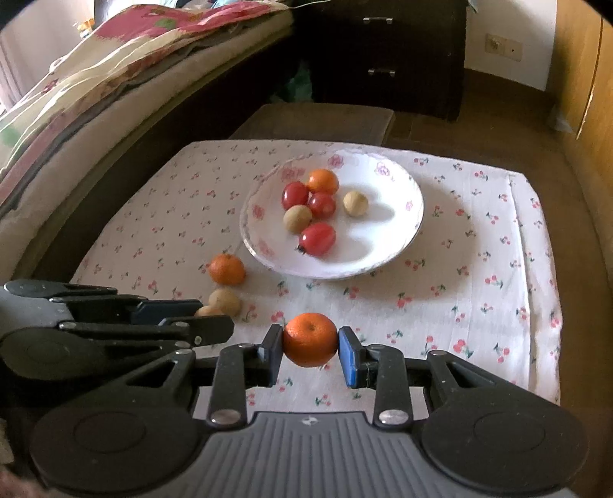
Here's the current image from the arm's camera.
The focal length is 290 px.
farther target (pixel (343, 165), pixel (423, 232)) = Pixel (343, 165)
depth reading for pixel (274, 304) = 26.5 cm
larger camera distance pixel (329, 330) or pixel (449, 185) = Pixel (449, 185)
pixel (411, 92) depth from viewpoint = 81.7 cm
depth to pixel (458, 274) = 24.5 cm
est. distance pixel (411, 92) to pixel (274, 304) = 93.2 cm
